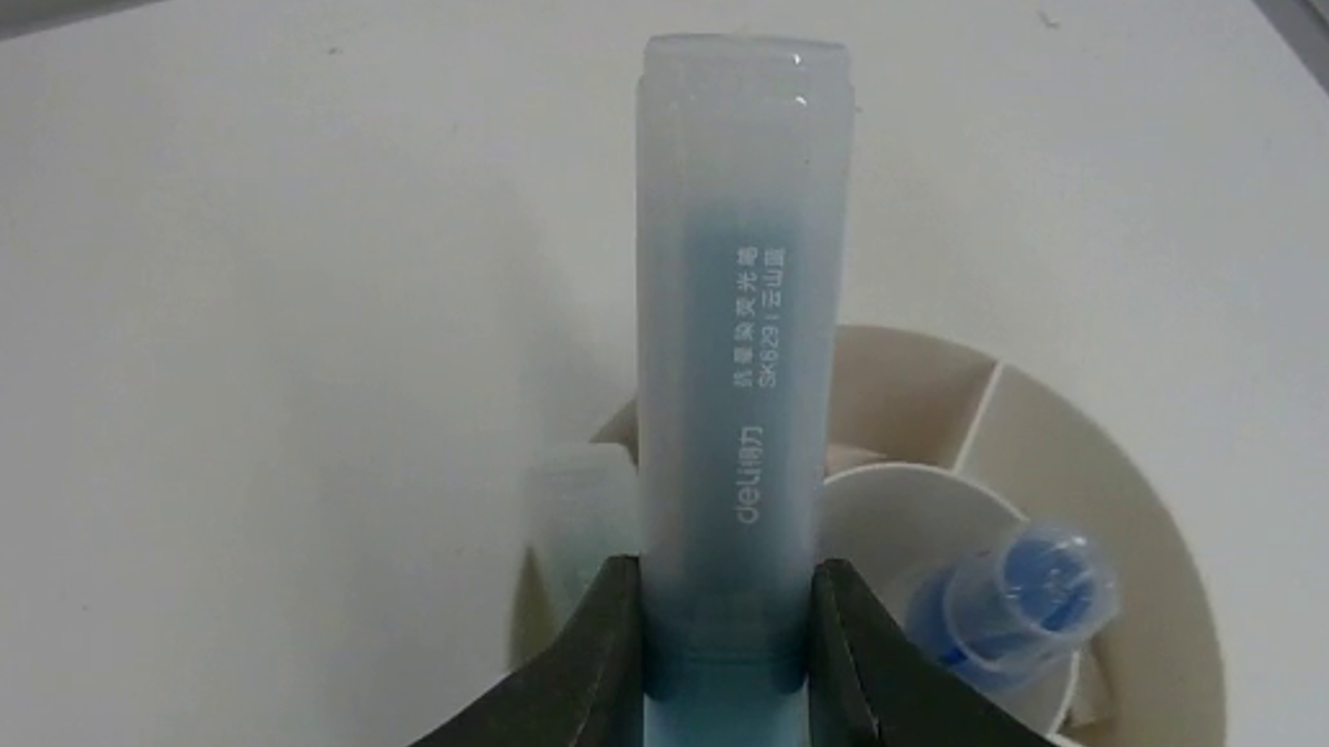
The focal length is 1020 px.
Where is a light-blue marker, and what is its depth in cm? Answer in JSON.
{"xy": [745, 117], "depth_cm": 10.3}
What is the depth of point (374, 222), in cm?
33.2
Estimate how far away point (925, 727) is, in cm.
8.5
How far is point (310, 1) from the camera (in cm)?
36.3
